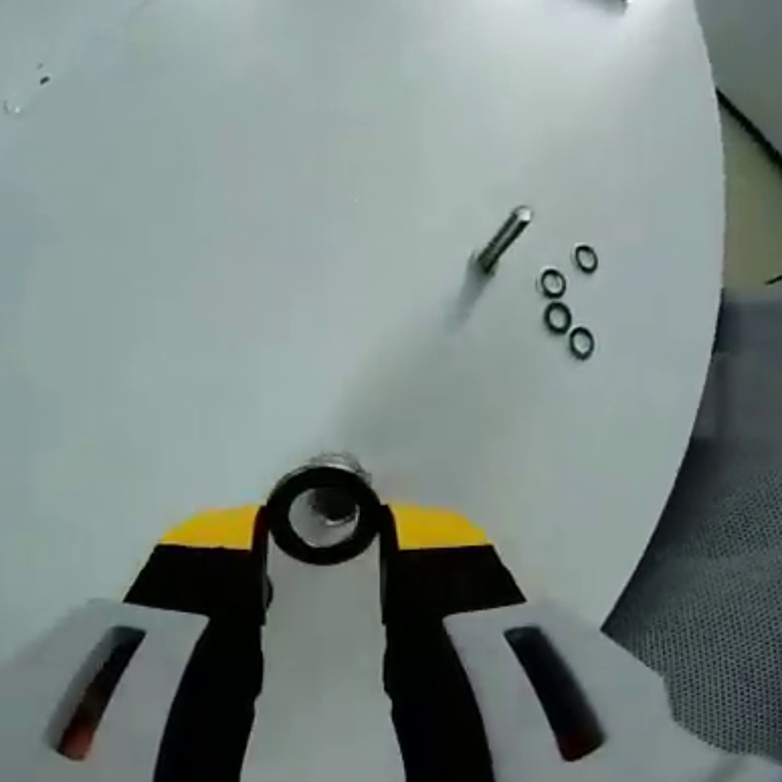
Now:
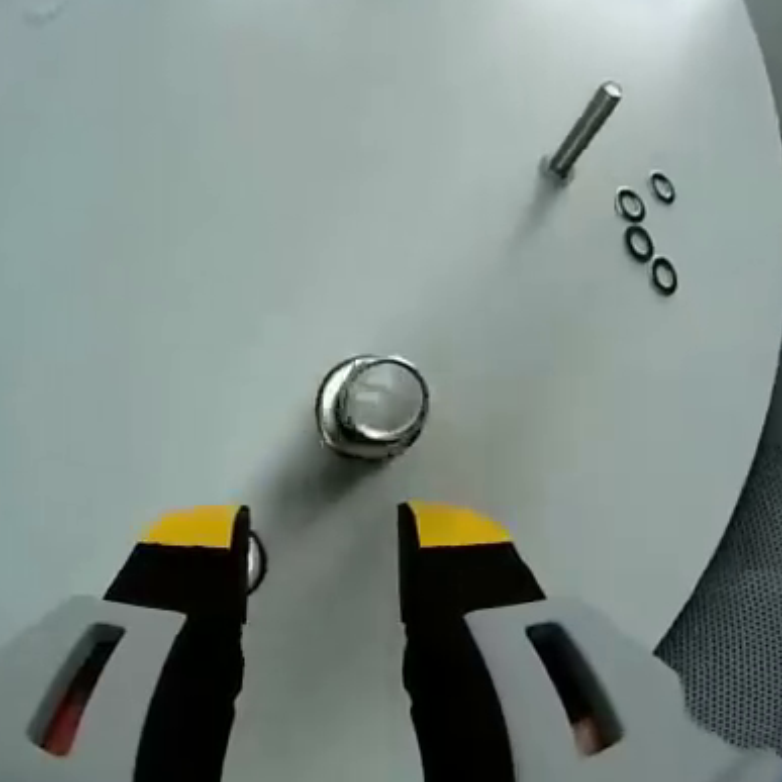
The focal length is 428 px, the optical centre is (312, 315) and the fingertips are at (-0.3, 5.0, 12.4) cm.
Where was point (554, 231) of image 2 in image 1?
[480, 319]
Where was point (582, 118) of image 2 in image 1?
[501, 230]
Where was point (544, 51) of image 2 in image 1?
[484, 131]
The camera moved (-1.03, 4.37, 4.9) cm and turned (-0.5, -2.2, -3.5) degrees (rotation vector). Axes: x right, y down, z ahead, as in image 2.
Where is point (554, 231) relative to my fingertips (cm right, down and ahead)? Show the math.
Match in image 1: (480, 319)
Lens distortion: too large to triangulate
Depth: about 16.6 cm
Right of the camera: about 10.8 cm
Down from the camera: about -3.8 cm
Offset = (right, down, depth) - fingertips = (10.8, -3.8, 16.6) - (-0.3, 5.0, 12.4) = (11.1, -8.8, 4.2) cm
Is that point where the fingertips would close? no
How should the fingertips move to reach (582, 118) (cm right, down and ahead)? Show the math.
Match in image 1: (501, 230)
Lens distortion: too large to triangulate
Depth: about 13.6 cm
Right of the camera: about 11.1 cm
Down from the camera: about -8.1 cm
Offset = (right, down, depth) - fingertips = (11.1, -8.1, 13.6) - (-0.3, 5.0, 12.4) = (11.4, -13.1, 1.2) cm
Is that point where the fingertips would close? no
